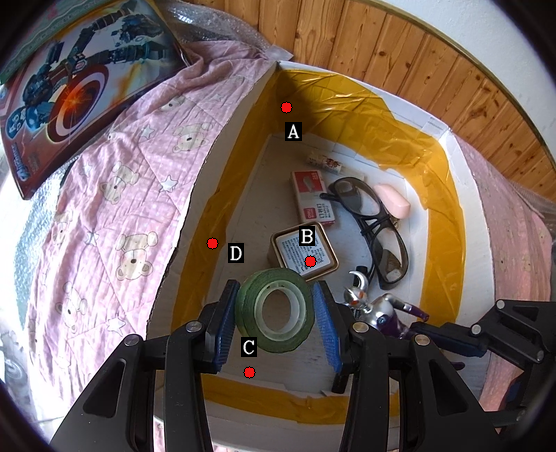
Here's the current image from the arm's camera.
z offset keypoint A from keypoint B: 6.6cm
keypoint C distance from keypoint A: 29.7cm
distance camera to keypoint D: 16.6cm
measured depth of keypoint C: 17.2cm
